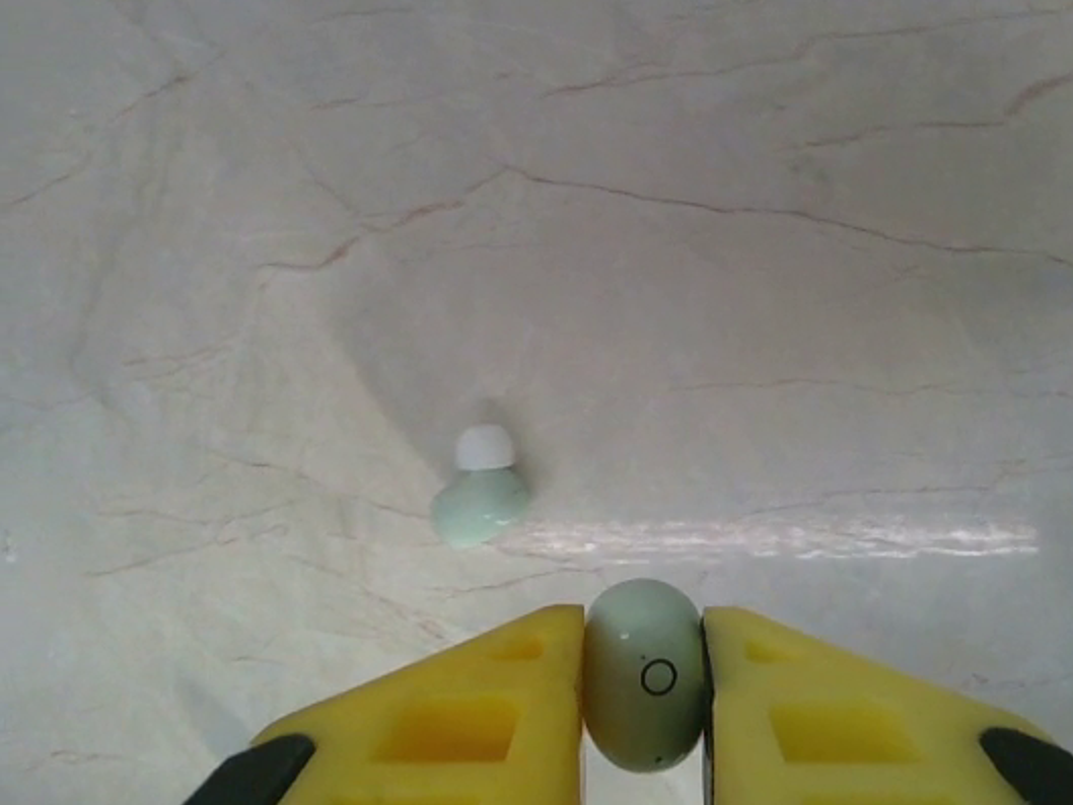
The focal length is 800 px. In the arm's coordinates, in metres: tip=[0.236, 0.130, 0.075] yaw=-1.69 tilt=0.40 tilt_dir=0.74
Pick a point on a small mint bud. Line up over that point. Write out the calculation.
Small mint bud: pixel (644, 696)
Where the gripper would land: (644, 649)
Error right in the image ≈ 0.002 m
Error up in the image ≈ 0.000 m
Image right, in the arm's axes = (cos(yaw), sin(yaw)) = (cos(-1.69), sin(-1.69)) = (-0.119, -0.993)
Image up, in the arm's axes = (-sin(yaw), cos(yaw)) = (0.993, -0.119)
Move = error right × image right + error up × image up = 0.002 × (-0.119, -0.993) + 0.000 × (0.993, -0.119) = (0.000, -0.002) m
Target = tip + move = (0.236, 0.130) + (0.000, -0.002) = (0.236, 0.128) m
Distance to move = √(0.000² + (-0.002)²) = 0.002 m
Lined up before the move (within 0.02 m)? 0.002 < 0.02, so yes
